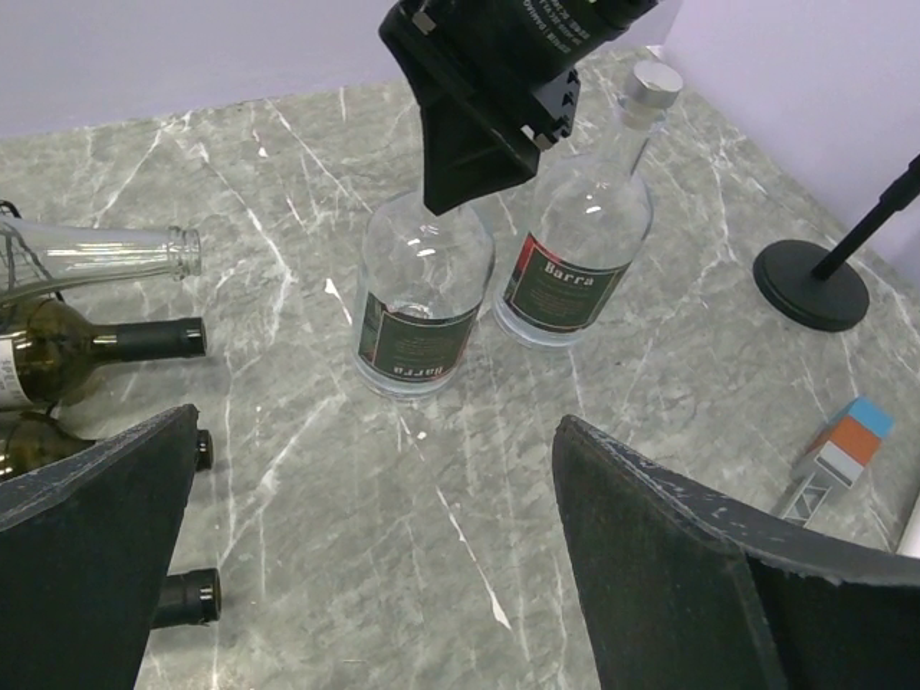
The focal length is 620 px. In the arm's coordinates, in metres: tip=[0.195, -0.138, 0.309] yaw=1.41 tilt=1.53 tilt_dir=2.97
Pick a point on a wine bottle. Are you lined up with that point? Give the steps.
Wine bottle: pixel (52, 345)
Spot straight below the gripper: (315, 659)
Error right in the image ≈ -0.194 m
Error up in the image ≈ 0.171 m
Image right, in the arm's axes = (cos(yaw), sin(yaw)) = (cos(1.41), sin(1.41)) = (0.160, 0.987)
Image up, in the arm's axes = (-sin(yaw), cos(yaw)) = (-0.987, 0.160)
Move = error right × image right + error up × image up = -0.194 × (0.160, 0.987) + 0.171 × (-0.987, 0.160) = (-0.200, -0.164) m
New position = tip + move = (0.195, -0.138) + (-0.200, -0.164) = (-0.005, -0.302) m
Distance to move = √((-0.200)² + (-0.164)²) = 0.259 m
Lined up (within 0.02 m)? 0.259 ≥ 0.02, so no
